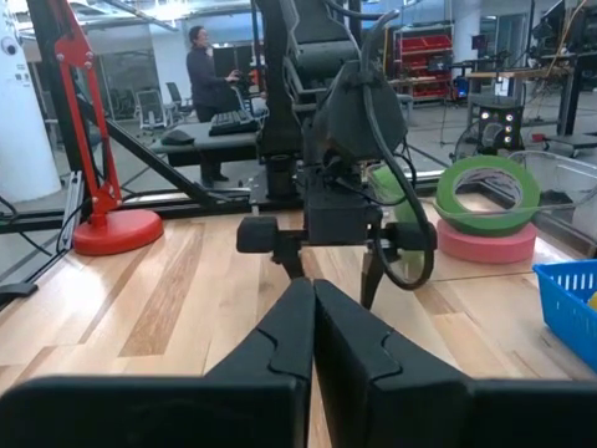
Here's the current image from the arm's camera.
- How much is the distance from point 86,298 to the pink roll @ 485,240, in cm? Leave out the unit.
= 50.0
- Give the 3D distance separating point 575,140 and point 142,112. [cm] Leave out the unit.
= 438.9
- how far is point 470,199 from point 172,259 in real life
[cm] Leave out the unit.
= 49.8
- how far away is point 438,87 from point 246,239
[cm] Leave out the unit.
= 460.5
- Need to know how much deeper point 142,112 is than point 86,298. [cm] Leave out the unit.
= 354.4
